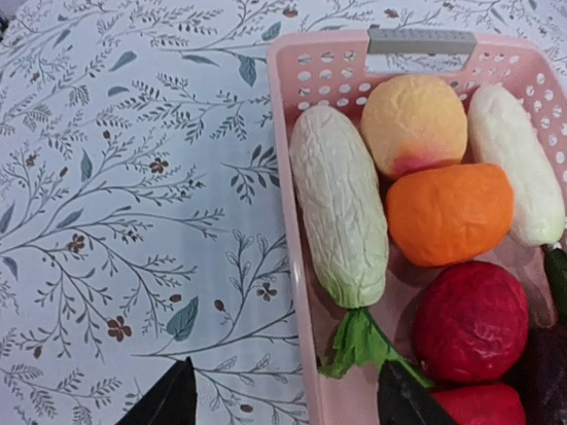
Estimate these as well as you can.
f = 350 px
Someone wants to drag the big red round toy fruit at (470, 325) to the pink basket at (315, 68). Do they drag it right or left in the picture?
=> left
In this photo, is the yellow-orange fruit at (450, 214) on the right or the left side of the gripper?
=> right
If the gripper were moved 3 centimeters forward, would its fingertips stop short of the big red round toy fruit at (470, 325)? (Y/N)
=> Y
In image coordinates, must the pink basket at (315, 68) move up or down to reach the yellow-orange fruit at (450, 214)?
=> down
